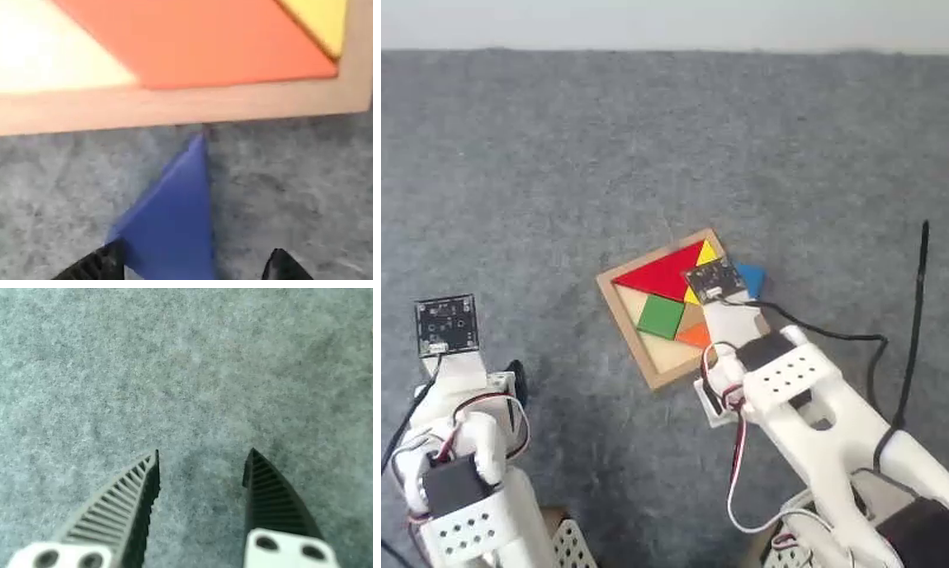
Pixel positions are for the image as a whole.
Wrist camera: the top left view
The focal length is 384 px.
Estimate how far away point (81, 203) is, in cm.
12.2
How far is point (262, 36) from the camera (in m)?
0.094
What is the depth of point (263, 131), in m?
0.113
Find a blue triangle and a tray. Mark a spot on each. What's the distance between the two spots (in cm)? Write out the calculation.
Blue triangle: pixel (173, 218), depth ≈ 11.3 cm
Tray: pixel (131, 111), depth ≈ 10.3 cm
Gap in the image plane ≈ 3.2 cm
Depth gap = 11.3 − 10.3 = 1.0 cm
Total distance = √(gap in the image plane² + depth gap²) = √(3.2² + 1.0²) = 3.4 cm
